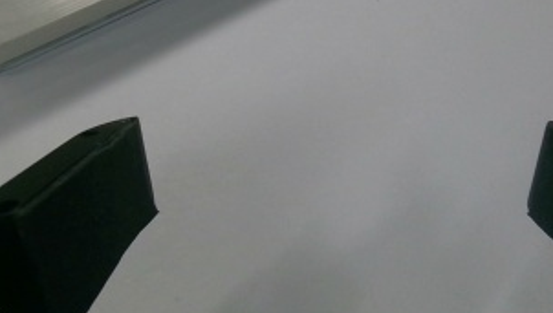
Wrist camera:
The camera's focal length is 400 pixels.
| camera range to the spot at (x=138, y=13) (cm) | 23.5 |
| shallower of the spot at (x=506, y=249) and the spot at (x=96, y=116) | spot at (x=506, y=249) |
| the spot at (x=451, y=304) depth from viewpoint (cm) | 12.9 |
| the spot at (x=189, y=174) z distance from camera (cm) | 16.8 |
| measured depth of the spot at (x=425, y=4) (cm) | 22.5 |
| dist the spot at (x=138, y=13) to the spot at (x=189, y=174) (cm) | 12.1 |
| lens-to-spot at (x=70, y=50) distance (cm) | 22.0 |
